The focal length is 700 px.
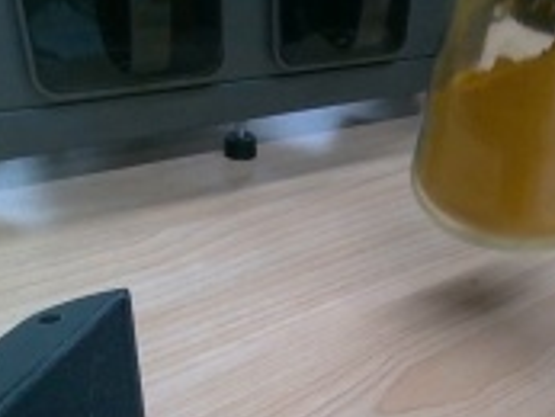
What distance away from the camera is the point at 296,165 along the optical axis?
14.04 inches

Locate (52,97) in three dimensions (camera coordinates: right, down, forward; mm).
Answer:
(-87, -43, 303)

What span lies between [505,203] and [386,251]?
0.279 ft

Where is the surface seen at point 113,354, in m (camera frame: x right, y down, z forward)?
(-0.021, 0.019, 0.094)

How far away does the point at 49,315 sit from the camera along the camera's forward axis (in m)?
0.10

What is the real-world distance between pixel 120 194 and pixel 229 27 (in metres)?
0.09

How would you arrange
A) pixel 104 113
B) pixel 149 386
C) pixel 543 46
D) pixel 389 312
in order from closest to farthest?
pixel 543 46, pixel 149 386, pixel 389 312, pixel 104 113

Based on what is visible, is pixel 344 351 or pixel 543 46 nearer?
pixel 543 46

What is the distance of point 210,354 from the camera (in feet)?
0.73

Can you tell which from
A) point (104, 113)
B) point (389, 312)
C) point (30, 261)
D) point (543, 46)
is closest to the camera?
point (543, 46)

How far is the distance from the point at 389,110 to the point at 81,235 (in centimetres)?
21.7

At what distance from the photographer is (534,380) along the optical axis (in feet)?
0.69

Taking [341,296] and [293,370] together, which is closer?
[293,370]

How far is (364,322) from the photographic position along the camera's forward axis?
0.783 feet

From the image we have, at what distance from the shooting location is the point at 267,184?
0.34m

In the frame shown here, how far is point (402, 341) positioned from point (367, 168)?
14.4 cm

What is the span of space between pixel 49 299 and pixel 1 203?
0.258ft

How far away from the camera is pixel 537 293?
0.26m

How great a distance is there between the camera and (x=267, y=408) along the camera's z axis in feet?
0.66

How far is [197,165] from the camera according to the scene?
0.35 m

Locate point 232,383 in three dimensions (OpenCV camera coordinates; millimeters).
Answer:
(-13, 52, 210)

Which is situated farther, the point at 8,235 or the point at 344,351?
the point at 8,235
